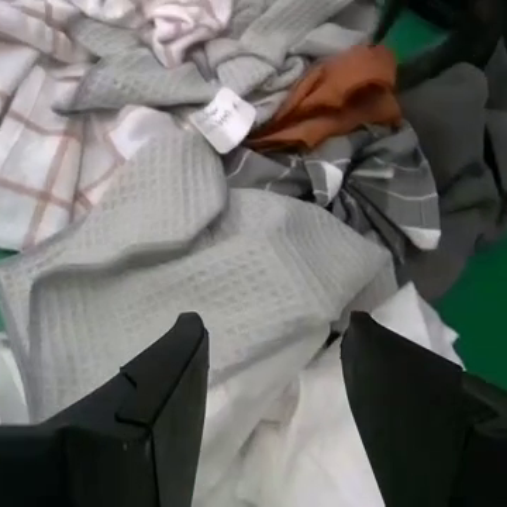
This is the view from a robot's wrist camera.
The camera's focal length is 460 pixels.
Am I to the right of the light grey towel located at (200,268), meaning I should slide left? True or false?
true

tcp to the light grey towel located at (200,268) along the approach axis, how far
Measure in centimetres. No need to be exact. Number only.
15

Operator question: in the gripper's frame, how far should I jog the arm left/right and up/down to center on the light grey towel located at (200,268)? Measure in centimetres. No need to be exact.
left: 3, then down: 4

